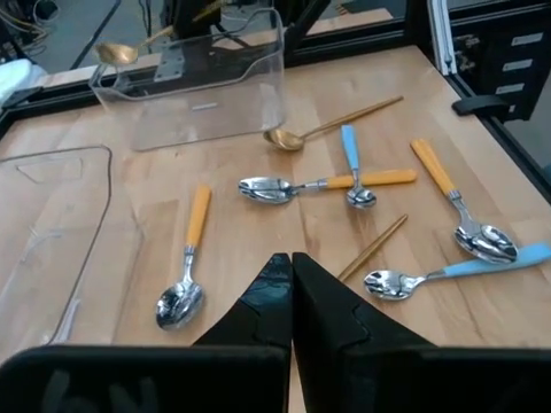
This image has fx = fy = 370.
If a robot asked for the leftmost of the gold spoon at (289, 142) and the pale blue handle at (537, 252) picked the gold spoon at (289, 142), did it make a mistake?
no
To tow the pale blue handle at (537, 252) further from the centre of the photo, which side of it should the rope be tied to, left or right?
right
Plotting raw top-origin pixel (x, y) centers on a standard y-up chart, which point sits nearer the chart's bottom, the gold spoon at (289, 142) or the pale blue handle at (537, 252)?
the gold spoon
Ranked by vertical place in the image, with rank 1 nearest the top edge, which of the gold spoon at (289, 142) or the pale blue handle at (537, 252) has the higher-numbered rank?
the pale blue handle
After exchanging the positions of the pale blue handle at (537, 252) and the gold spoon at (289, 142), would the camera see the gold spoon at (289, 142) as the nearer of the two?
yes
